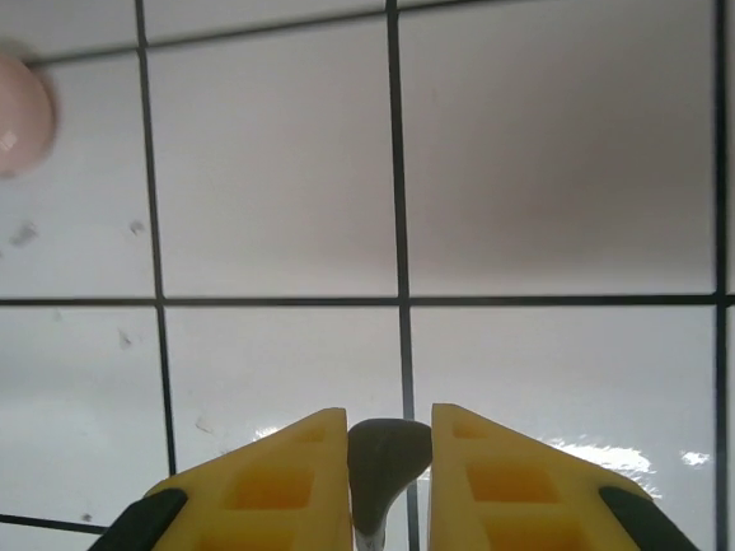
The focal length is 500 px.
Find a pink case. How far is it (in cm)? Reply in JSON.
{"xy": [4, 108], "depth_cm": 19.2}
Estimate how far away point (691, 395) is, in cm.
15.8
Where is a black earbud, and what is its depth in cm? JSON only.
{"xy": [385, 456], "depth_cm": 9.2}
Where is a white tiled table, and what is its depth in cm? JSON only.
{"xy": [544, 157], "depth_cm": 16.3}
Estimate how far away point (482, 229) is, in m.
0.169
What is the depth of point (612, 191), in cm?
15.9
